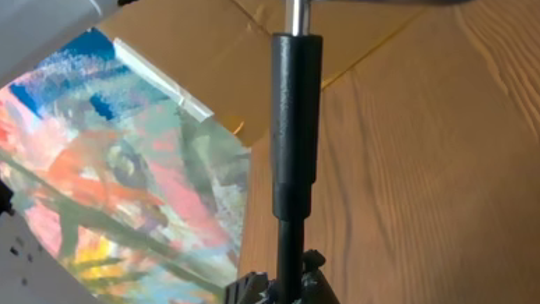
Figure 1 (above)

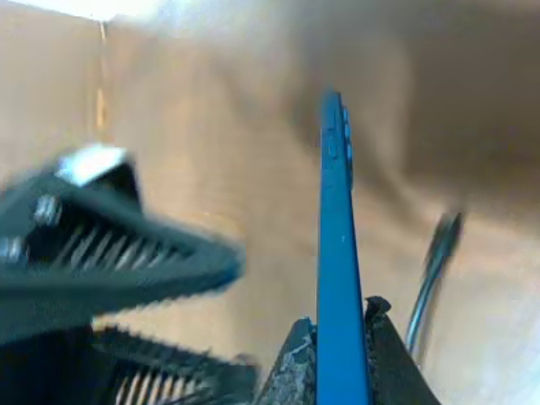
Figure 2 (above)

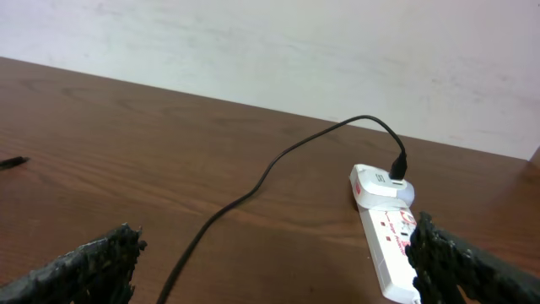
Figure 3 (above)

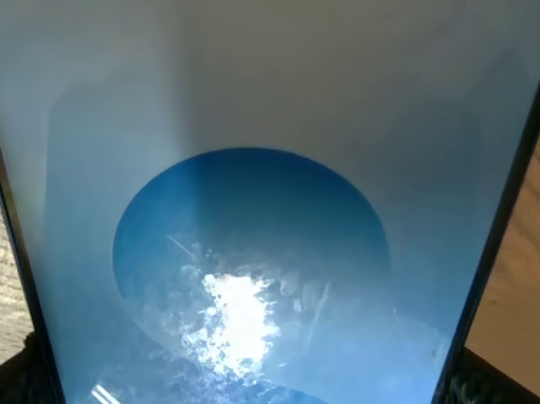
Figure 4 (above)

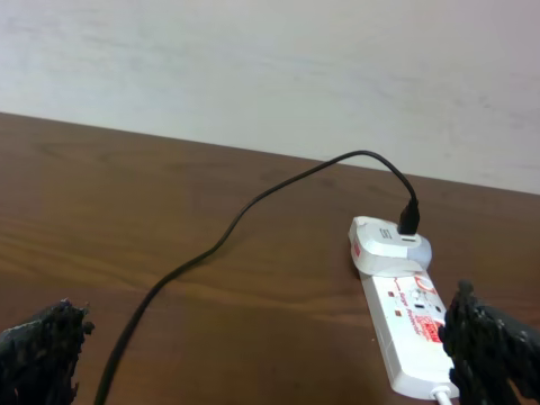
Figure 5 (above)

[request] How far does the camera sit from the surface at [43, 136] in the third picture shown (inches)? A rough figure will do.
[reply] Roughly 16 in.
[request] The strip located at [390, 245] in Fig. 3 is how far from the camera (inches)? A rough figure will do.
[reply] Somewhere near 11 in.
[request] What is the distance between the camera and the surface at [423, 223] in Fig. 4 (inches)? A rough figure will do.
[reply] About 3 in from the camera.
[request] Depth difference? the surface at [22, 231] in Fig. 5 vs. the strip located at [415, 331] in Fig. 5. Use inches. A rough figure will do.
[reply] Estimated 3 in.
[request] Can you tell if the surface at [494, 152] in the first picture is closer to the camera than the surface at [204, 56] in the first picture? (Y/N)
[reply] Y
